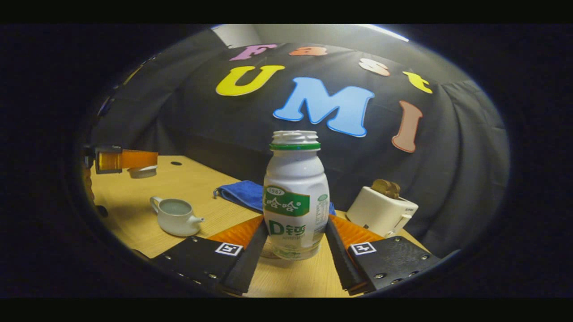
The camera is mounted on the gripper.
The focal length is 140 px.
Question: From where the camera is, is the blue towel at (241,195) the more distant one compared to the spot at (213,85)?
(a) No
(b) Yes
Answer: a

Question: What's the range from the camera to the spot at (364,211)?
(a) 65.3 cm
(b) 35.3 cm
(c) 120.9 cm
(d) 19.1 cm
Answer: b

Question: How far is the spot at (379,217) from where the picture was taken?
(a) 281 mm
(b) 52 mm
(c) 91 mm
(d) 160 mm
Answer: a

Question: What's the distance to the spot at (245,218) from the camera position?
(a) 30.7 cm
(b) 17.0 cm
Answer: a

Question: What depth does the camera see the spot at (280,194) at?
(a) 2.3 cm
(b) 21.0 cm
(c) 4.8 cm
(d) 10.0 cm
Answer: d

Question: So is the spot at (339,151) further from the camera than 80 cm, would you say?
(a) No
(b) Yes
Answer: a

